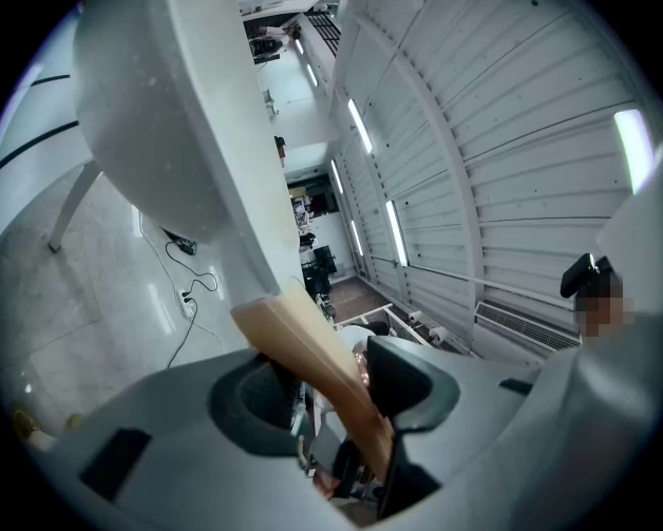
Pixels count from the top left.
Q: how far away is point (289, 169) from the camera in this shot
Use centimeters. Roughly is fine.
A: I'd estimate 401 cm.
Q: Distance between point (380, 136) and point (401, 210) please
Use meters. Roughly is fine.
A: About 1.54 m apart.
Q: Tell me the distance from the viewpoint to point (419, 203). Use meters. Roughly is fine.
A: 2.35 m.
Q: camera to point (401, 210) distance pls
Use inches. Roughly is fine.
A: Close to 115 in.
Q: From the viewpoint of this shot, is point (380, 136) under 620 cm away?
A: Yes
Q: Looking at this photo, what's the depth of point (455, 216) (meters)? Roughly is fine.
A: Roughly 1.75 m.
